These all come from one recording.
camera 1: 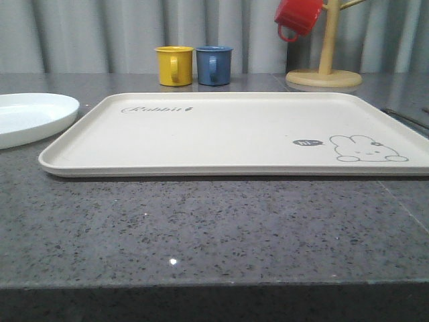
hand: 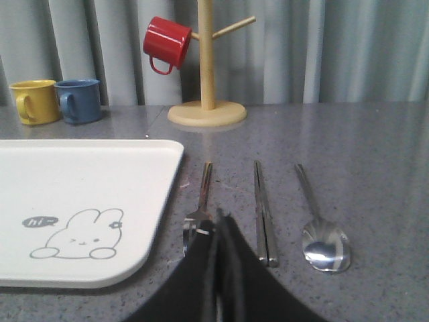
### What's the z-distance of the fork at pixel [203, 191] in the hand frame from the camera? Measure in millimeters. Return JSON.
{"value_mm": 350}

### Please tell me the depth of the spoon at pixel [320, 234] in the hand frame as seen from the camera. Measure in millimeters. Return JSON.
{"value_mm": 278}

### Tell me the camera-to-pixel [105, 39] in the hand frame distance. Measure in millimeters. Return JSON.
{"value_mm": 668}

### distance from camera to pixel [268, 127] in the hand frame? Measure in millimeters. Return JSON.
{"value_mm": 563}

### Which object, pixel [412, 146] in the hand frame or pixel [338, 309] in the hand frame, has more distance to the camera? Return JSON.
{"value": "pixel [412, 146] in the hand frame"}

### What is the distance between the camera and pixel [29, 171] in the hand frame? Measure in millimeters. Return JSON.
{"value_mm": 403}

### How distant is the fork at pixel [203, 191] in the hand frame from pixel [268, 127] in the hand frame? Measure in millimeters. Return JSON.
{"value_mm": 252}

